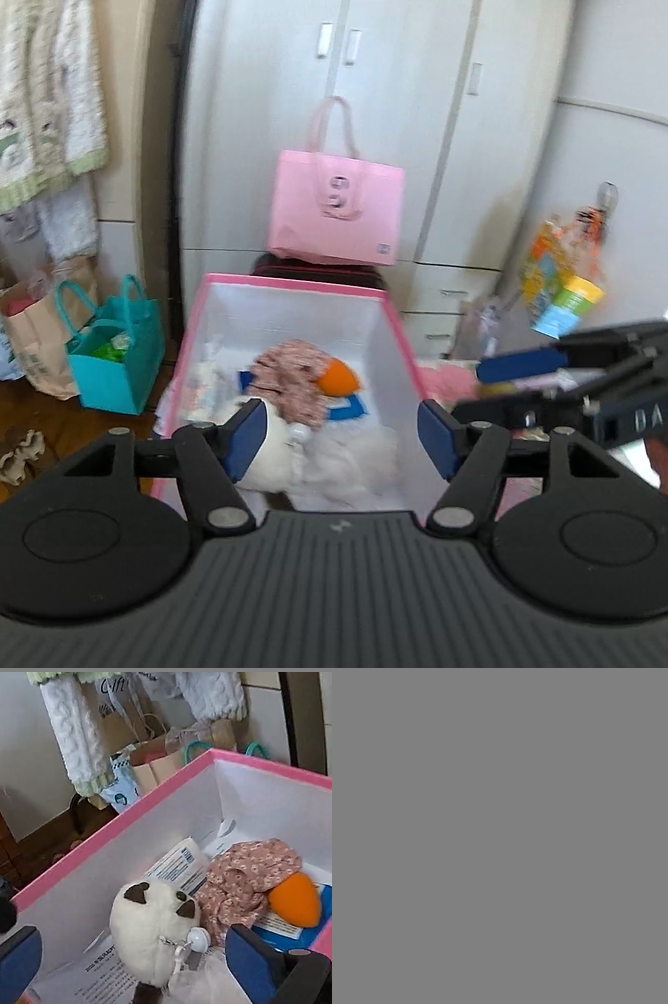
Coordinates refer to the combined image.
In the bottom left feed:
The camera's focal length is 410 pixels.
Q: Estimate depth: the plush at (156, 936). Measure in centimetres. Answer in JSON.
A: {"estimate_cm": 30.8}
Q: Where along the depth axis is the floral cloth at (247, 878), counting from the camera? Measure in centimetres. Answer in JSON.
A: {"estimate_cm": 32.7}
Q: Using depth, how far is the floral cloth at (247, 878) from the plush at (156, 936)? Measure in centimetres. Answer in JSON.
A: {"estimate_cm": 8.6}
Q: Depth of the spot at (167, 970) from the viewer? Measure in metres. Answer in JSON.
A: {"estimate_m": 0.313}
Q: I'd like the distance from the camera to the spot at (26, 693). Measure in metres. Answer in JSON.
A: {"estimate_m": 1.411}
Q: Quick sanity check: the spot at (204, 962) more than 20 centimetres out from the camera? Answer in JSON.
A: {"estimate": true}
